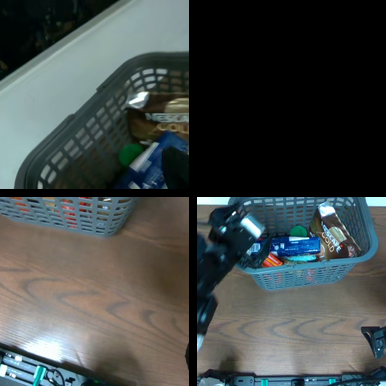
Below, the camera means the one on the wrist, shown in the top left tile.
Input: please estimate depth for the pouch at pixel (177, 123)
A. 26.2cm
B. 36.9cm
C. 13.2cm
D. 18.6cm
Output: B
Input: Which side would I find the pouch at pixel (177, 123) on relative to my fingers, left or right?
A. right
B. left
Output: A
